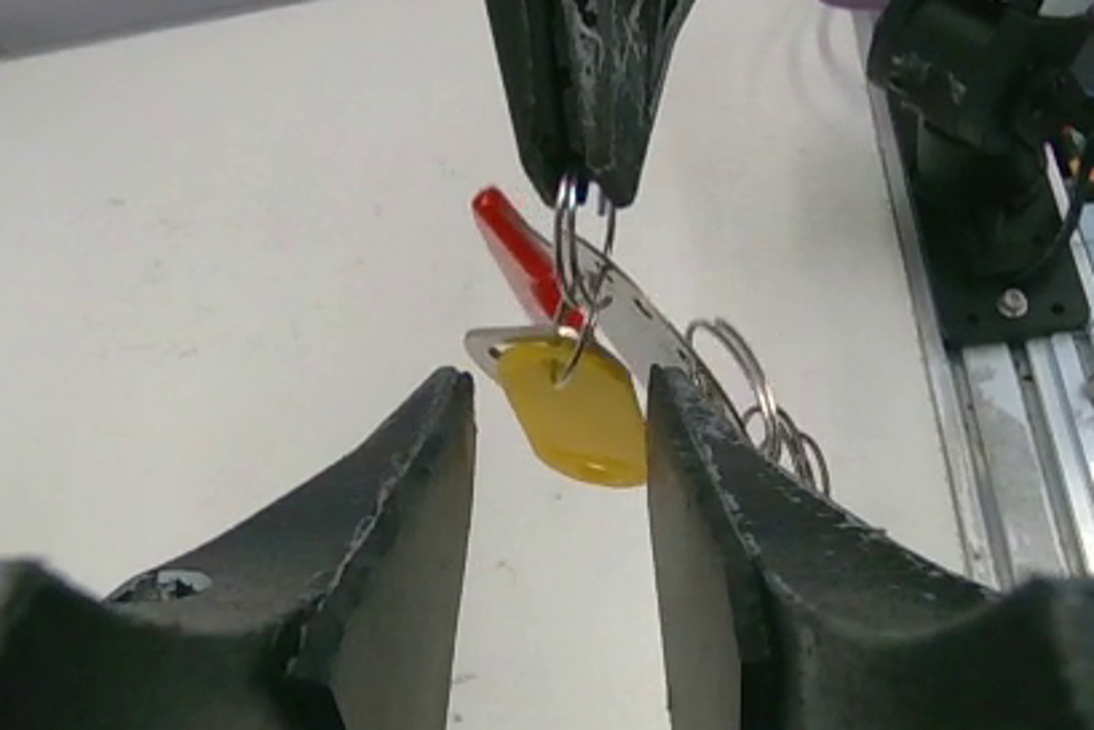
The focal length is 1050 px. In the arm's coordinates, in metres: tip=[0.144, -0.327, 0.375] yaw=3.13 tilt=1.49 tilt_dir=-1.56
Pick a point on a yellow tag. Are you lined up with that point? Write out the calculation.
Yellow tag: at (581, 426)
Where the gripper would land, going straight down: (609, 474)
Error right in the picture ≈ -0.003 m
Error up in the picture ≈ 0.007 m
Picture right, in the arm's axes = (cos(yaw), sin(yaw)) = (cos(3.13), sin(3.13)) = (-1.000, 0.012)
Picture up, in the arm's axes = (-sin(yaw), cos(yaw)) = (-0.012, -1.000)
Move = error right × picture right + error up × picture up = -0.003 × (-1.000, 0.012) + 0.007 × (-0.012, -1.000) = (0.003, -0.007) m
Target = tip + move = (0.144, -0.327) + (0.003, -0.007) = (0.147, -0.334) m
Distance to move = √(0.003² + (-0.007)²) = 0.008 m
Lined up (within 0.02 m)? 0.008 < 0.02, so yes
